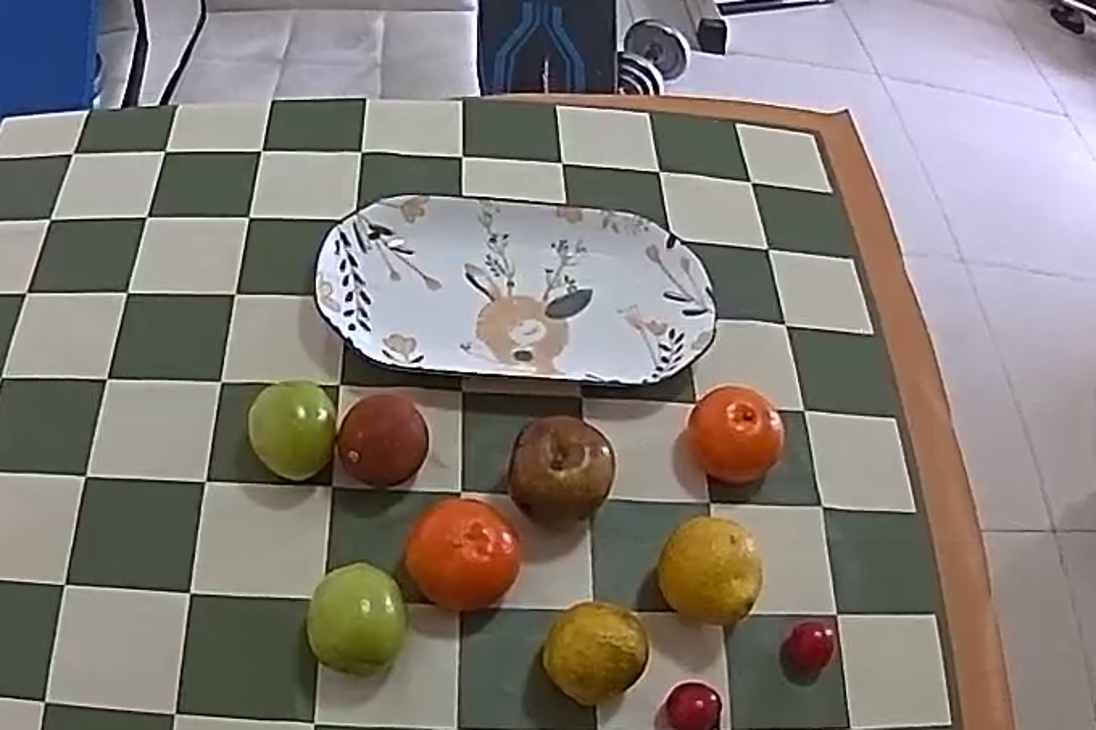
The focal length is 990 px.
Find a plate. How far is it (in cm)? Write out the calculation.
Location: (440, 284)
Endpoints: (317, 276), (712, 303)
Apparent size = √((712 − 317)² + (303 − 276)²) = 396 px
Actual size ≈ 27.3 cm
Depth = focal length × actual size / apparent size = 990 × 27.3 / 396 = 68.2 cm
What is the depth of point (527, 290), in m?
0.672
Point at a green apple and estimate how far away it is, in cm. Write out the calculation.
Location: (360, 619)
Endpoints: (356, 563), (356, 672)
Apparent size = 672 − 563 = 109 px
Actual size ≈ 5.9 cm
Depth = focal length × actual size / apparent size = 990 × 5.9 / 109 = 53.6 cm
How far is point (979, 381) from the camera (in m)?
1.552
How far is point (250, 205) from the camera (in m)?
0.716
